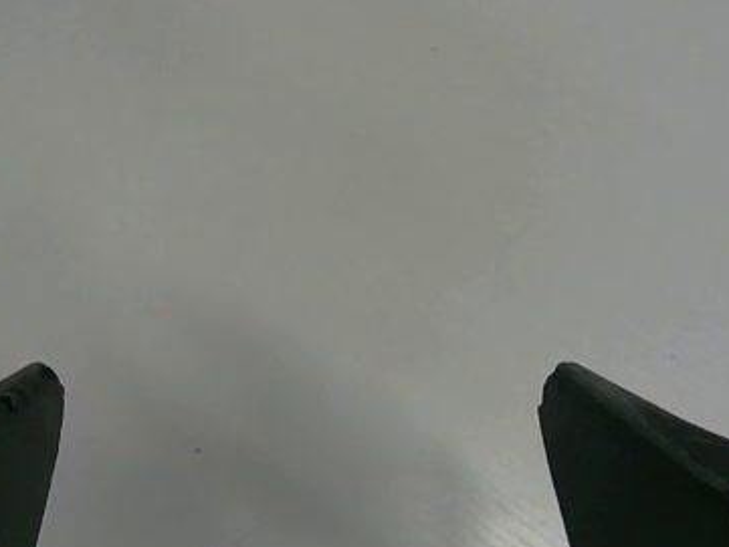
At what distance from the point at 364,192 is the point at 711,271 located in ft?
0.510

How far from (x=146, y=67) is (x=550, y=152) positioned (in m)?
0.201

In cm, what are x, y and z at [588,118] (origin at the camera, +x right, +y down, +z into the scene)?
(10.4, -7.3, 37.6)

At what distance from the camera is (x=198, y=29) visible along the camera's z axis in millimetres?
395

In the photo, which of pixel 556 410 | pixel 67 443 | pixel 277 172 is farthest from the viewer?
pixel 277 172

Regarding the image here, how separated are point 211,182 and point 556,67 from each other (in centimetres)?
17.3

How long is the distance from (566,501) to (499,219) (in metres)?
0.234

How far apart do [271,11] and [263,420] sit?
0.204 m

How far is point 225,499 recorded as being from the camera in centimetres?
33.1

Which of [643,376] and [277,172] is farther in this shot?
[277,172]

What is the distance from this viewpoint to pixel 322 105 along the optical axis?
38.1cm

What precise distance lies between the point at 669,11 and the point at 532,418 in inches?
8.25

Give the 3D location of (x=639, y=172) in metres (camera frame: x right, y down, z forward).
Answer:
(0.124, -0.046, 0.367)

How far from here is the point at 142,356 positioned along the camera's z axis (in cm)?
34.9

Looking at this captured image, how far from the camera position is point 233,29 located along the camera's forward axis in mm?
395

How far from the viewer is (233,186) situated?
370 mm

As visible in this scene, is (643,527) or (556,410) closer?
(643,527)

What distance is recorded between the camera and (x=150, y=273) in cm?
36.0

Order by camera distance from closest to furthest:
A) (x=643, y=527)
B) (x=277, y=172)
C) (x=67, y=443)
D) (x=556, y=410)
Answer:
(x=643, y=527) < (x=556, y=410) < (x=67, y=443) < (x=277, y=172)

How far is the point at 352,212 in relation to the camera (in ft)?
1.198

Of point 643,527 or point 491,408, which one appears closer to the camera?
point 643,527

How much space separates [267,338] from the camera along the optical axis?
0.350m

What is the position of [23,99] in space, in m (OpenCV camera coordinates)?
(-0.172, -0.088, 0.387)
